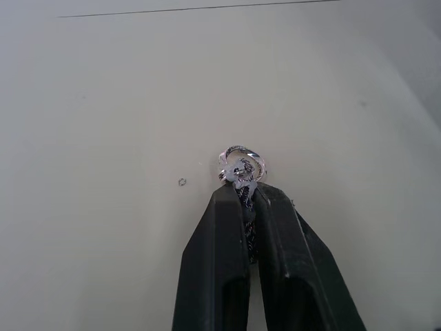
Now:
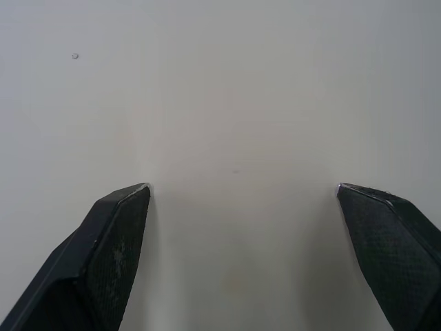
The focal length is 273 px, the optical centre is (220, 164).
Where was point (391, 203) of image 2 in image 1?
on the gripper
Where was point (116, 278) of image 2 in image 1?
on the gripper
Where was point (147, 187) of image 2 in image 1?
moved
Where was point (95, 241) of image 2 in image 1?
on the gripper
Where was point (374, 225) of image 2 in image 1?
on the gripper
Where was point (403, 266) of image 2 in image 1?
on the gripper
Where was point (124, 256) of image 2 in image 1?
on the gripper
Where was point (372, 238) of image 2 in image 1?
on the gripper
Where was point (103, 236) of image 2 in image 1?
on the gripper
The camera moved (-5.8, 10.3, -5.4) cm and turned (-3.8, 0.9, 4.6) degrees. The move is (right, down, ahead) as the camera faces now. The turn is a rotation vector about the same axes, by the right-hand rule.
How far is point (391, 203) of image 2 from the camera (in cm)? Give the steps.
In image 1: it moves with the camera, so can't triangulate
Depth by eye: about 7.1 cm
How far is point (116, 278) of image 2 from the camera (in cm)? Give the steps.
In image 1: it moves with the camera, so can't triangulate
Depth by eye: about 6.8 cm
